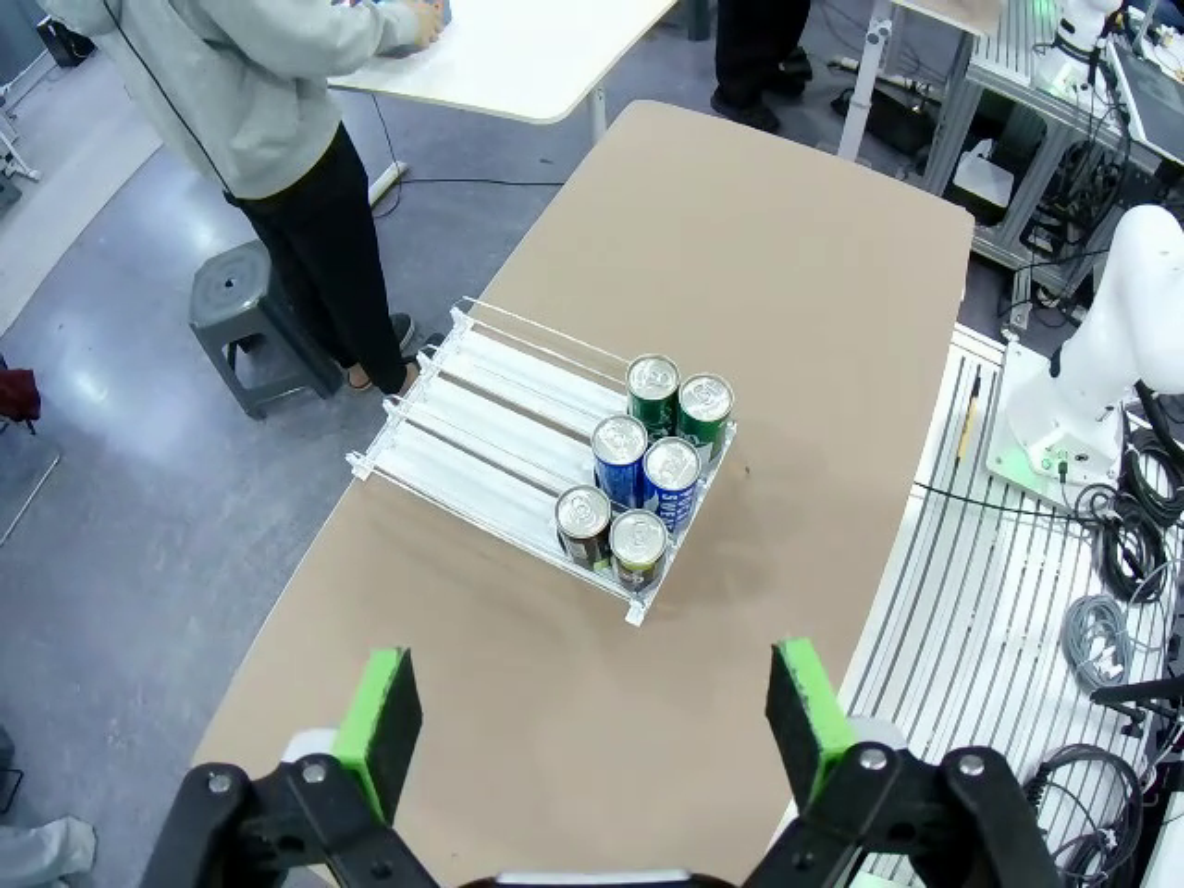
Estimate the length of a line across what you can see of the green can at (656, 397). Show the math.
True size ≈ 4.3 cm
Edge pixels: (629, 397), (676, 397)
Size in pixels = 676 - 629 = 47 px
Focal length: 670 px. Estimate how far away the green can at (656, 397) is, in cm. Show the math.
Depth = focal length * true size / size in pixels = 670 * 4.3 / 47 = 61.3 cm
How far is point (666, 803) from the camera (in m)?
0.593
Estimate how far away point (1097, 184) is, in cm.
172.9
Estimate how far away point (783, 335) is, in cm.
80.5
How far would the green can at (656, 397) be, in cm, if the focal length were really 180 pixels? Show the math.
Depth = focal length * true size / size in pixels = 180 * 4.3 / 47 = 16.5 cm
